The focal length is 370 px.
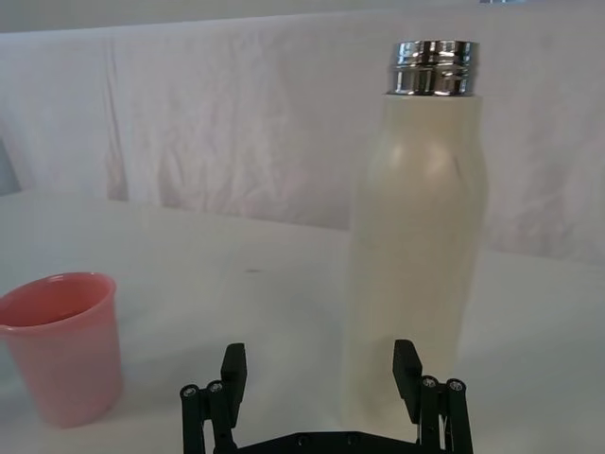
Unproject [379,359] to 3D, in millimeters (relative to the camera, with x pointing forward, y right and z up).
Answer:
(202, 43, -71)

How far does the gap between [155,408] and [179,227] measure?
348 millimetres

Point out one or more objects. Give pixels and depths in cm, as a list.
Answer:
- cup lid (434, 69): 16.3 cm
- thermos (421, 237): 17.0 cm

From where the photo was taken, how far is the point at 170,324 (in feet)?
1.13

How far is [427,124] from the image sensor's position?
164mm

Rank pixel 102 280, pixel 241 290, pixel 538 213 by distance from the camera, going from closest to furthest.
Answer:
1. pixel 102 280
2. pixel 241 290
3. pixel 538 213

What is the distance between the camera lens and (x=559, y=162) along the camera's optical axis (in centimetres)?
50.7

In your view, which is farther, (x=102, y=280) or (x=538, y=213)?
(x=538, y=213)

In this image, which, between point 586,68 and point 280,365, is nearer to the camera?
point 280,365

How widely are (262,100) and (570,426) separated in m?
0.56

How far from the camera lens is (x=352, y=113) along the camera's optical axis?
1.881 feet

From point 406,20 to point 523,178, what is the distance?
0.28 metres

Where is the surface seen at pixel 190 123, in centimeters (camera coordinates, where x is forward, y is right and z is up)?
(68.0, -20.3, 19.4)

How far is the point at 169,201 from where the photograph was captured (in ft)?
2.48

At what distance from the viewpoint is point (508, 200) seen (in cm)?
54.3

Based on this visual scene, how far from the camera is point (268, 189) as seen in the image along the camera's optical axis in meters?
0.67

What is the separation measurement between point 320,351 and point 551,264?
340 mm

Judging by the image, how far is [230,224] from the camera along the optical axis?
0.58 meters
